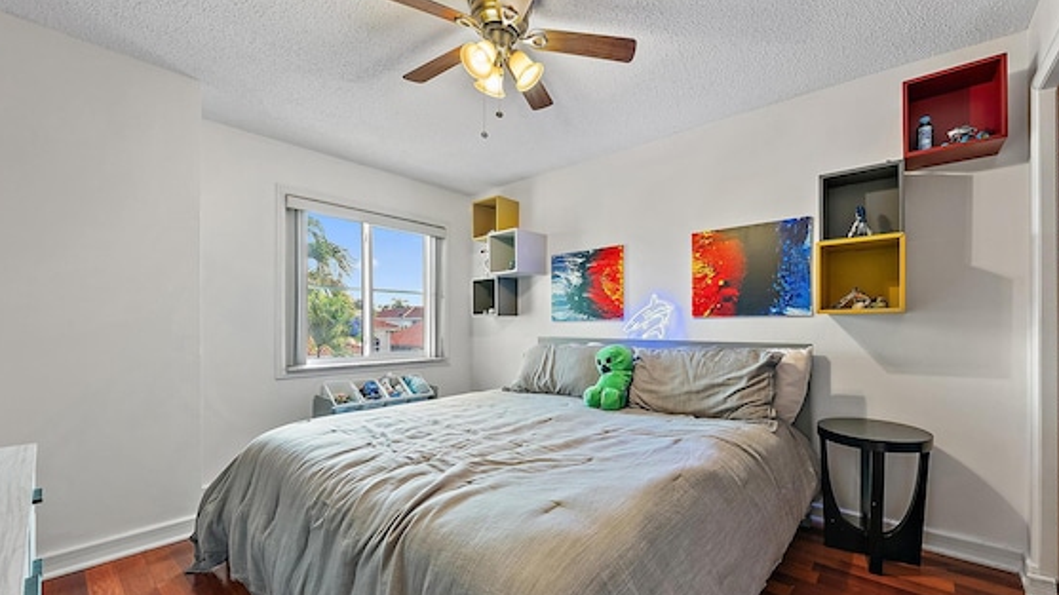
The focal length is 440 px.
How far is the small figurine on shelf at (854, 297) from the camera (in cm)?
219.7
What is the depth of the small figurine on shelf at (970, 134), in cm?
192.2
